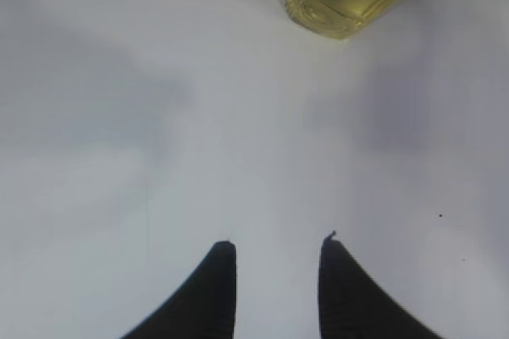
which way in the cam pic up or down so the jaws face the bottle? Up
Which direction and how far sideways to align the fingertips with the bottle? Right by 1.5 inches
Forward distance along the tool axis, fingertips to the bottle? 7.6 inches
